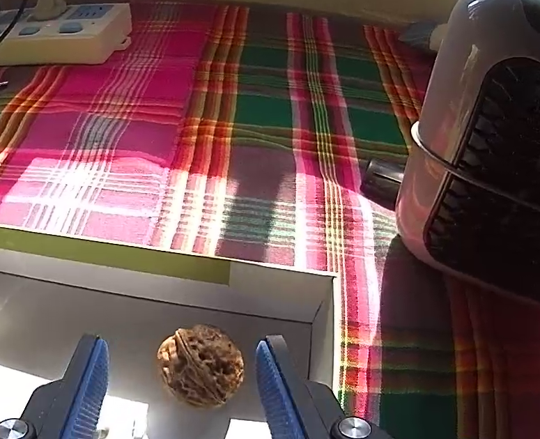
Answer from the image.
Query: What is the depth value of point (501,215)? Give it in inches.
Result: 6.1 in
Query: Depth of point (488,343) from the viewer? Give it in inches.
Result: 7.0 in
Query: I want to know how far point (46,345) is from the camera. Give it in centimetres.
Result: 14.9 cm
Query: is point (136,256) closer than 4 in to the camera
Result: no
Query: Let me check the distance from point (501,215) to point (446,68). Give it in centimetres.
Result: 6.0 cm
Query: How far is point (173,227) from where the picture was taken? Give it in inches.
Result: 7.9 in
